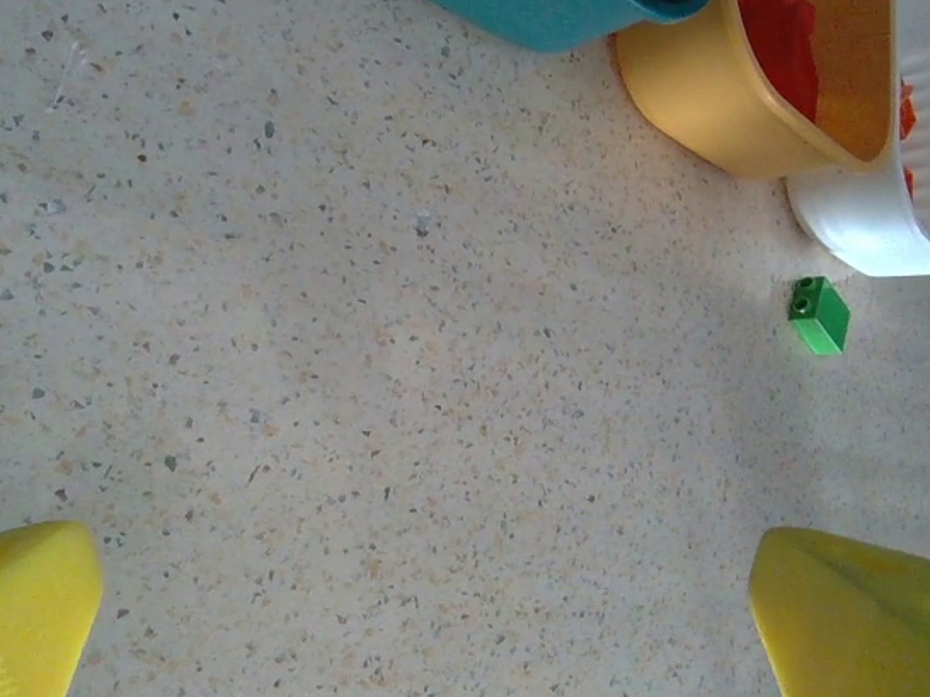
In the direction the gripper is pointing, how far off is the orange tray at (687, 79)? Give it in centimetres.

23.3 cm

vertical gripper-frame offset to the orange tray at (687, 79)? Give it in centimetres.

3.5 cm up

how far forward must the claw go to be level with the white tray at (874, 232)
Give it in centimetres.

28.1 cm

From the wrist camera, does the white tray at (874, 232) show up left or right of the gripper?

Right

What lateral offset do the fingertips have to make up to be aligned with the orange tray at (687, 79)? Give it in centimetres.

11.2 cm right

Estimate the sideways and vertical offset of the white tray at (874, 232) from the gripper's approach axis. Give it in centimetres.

24.8 cm right and 5.1 cm down

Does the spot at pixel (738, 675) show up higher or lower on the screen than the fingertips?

Lower

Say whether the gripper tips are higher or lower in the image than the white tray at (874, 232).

Lower

